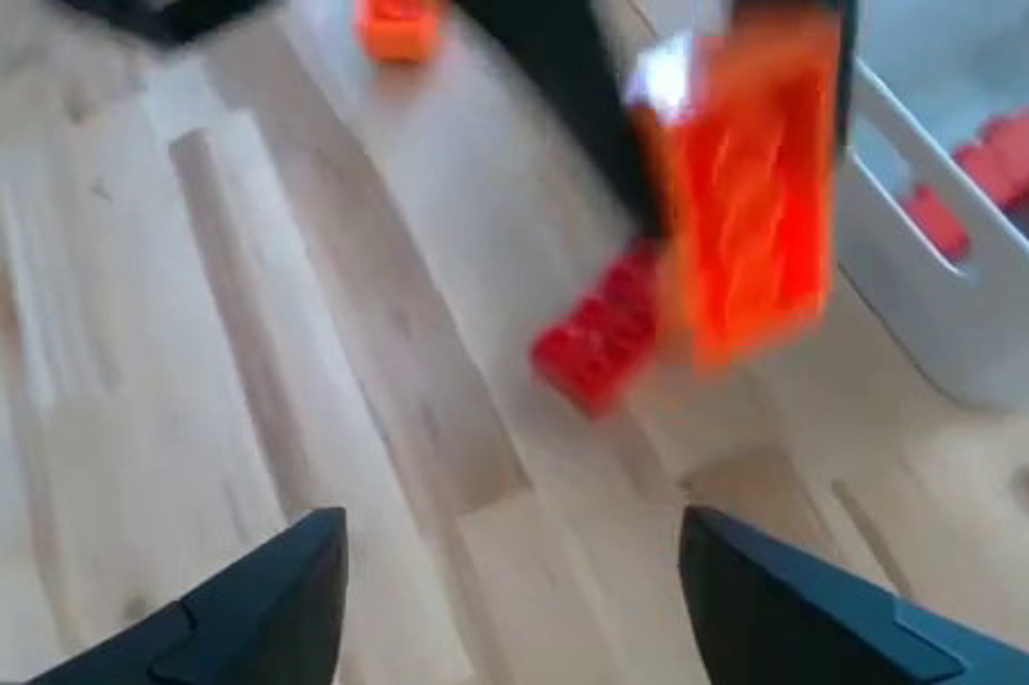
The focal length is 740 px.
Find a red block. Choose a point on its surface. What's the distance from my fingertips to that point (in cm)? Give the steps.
Where the fingertips would meet: pixel (525, 538), depth: about 10.9 cm
Red block: pixel (595, 342), depth: about 25.5 cm
Ahead = object depth - fingertip depth = 25.5 - 10.9 = 14.6 cm
Right of the fingertips: about 3.8 cm
Down from the fingertips: about -4.3 cm
Total distance = sqrt(ahead^2 + right^2 + down^2) = sqrt(14.6^2 + 3.8^2 + (-4.3)^2) = 15.7 cm
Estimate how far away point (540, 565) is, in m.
0.251
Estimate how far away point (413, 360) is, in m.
0.288
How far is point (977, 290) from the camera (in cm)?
19.8
